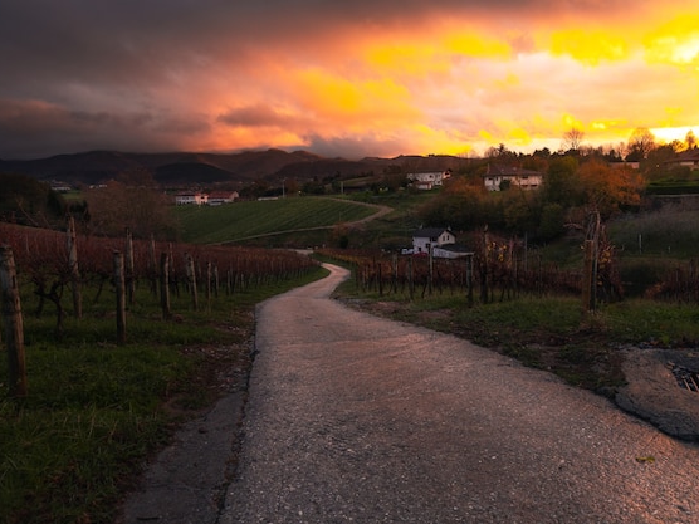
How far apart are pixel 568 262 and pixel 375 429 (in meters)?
50.5

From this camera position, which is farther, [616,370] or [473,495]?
[616,370]

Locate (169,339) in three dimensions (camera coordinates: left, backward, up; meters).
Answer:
(3.78, -10.34, -1.64)

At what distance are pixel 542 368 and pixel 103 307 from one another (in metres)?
11.1

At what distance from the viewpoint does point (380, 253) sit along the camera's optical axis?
230 feet

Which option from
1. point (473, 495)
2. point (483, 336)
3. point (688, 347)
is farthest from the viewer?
point (483, 336)

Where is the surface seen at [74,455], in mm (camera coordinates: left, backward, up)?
(2630, -4718, -1854)

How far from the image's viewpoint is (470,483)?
4293 mm

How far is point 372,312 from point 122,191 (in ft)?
174

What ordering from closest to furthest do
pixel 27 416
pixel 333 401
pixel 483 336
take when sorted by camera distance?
pixel 27 416 < pixel 333 401 < pixel 483 336

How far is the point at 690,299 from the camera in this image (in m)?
19.2

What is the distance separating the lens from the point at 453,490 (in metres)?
4.17

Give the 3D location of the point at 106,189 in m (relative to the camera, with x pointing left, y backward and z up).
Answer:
(30.71, -62.22, 9.19)

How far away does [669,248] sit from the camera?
47.5 meters

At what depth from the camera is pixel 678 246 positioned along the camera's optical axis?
47.8m

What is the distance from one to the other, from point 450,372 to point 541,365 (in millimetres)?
1623

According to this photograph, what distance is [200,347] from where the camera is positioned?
409 inches

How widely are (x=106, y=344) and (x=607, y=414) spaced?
8154 millimetres

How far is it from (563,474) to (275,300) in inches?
784

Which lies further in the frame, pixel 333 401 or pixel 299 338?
pixel 299 338

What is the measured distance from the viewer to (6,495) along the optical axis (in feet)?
13.0

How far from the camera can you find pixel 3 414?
18.0ft

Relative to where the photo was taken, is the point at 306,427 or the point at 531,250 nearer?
the point at 306,427
